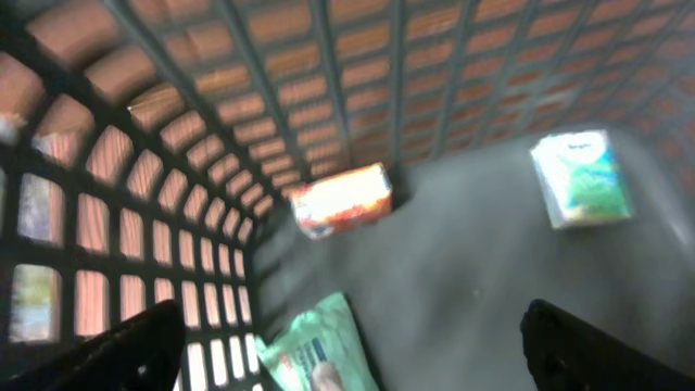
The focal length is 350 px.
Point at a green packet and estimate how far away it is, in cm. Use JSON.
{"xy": [312, 358], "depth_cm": 24.6}
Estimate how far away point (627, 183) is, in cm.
29.3
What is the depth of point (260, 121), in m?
0.206
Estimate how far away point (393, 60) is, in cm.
18.7
